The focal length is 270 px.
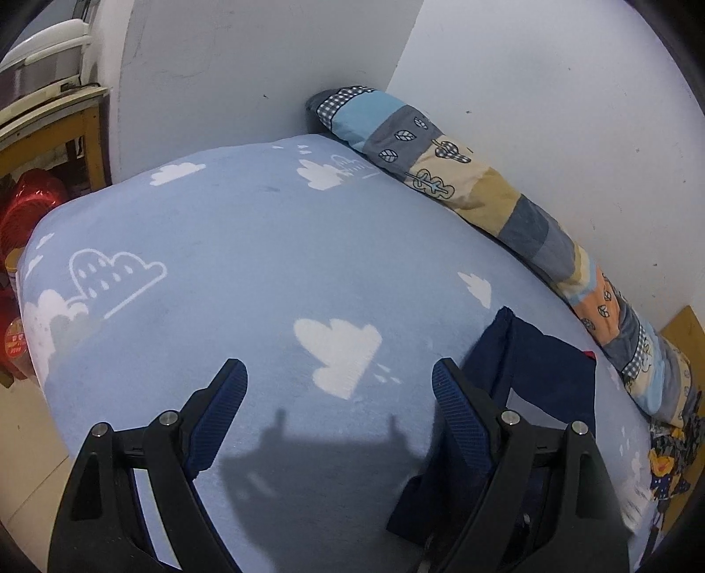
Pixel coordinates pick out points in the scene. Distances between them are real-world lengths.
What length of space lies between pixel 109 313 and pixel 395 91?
1200mm

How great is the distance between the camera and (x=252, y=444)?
171 mm

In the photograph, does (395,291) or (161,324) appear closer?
(161,324)

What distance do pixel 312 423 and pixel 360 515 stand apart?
0.290 feet

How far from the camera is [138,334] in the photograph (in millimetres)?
190

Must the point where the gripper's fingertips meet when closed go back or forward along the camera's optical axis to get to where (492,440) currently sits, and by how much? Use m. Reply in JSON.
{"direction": "back", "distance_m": 0.070}

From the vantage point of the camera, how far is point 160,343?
0.20 meters

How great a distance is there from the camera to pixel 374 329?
289mm

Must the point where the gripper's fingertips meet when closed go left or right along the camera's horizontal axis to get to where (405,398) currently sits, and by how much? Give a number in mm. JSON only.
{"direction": "right", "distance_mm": 64}

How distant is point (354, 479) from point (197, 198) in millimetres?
390

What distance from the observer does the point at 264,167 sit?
0.45m

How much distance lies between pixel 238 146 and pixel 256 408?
514 mm

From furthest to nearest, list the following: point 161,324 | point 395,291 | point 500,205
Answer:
point 500,205 → point 395,291 → point 161,324

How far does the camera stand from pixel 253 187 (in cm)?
39.4

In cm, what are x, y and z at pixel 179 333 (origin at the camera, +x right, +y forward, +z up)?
(-14.3, 20.8, -4.0)

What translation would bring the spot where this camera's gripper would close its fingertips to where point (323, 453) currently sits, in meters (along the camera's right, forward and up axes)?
(-0.013, 0.054, -0.095)

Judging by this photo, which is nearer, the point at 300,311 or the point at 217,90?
the point at 300,311

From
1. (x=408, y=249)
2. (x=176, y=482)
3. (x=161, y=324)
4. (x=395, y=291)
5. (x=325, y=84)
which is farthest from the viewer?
(x=325, y=84)

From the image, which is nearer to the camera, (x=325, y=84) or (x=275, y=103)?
(x=275, y=103)

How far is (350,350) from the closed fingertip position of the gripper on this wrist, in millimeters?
135

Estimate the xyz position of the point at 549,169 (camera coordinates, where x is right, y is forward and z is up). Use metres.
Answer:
(0.818, 0.747, 0.465)

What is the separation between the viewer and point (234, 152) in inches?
18.19

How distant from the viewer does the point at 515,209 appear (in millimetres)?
523

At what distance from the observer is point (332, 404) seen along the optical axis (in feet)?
0.71

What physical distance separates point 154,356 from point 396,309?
0.27 m

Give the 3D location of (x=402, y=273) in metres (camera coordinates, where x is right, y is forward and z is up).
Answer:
(0.087, 0.370, 0.021)

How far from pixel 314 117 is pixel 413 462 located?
84.8 centimetres
